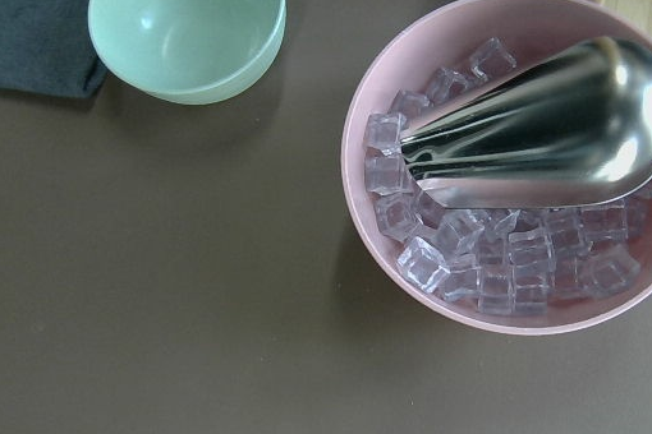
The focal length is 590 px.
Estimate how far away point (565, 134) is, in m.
0.310
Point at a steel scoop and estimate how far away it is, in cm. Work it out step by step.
Pixel: (575, 133)
Edge pixels: (579, 43), (646, 181)
Span in pixels = √((646 - 579)² + (181 - 43)²) = 153 px
Physical span ≈ 8.2 cm
Distance from the camera = focal length · physical span / span in pixels = 590 · 8.2 / 153 = 31.6 cm
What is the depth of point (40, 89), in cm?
44.0
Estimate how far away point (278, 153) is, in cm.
42.8
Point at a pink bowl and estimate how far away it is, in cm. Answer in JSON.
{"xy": [536, 24], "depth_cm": 35.6}
